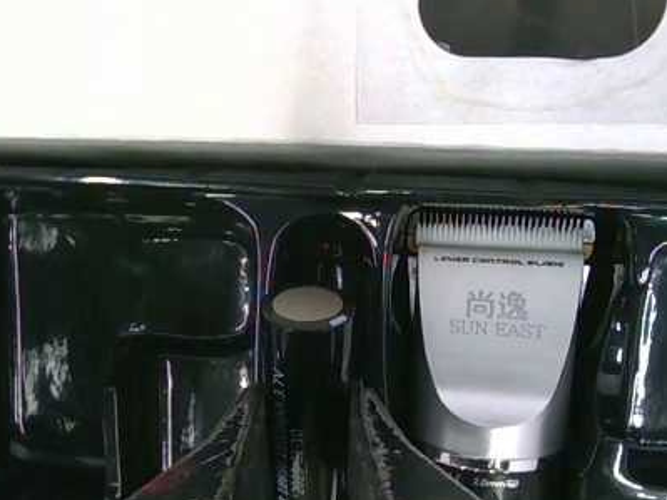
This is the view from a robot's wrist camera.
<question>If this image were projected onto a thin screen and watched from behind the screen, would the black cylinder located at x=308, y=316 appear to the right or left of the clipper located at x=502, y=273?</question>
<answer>right</answer>
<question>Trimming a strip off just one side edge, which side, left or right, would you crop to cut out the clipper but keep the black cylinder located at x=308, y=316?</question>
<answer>right</answer>
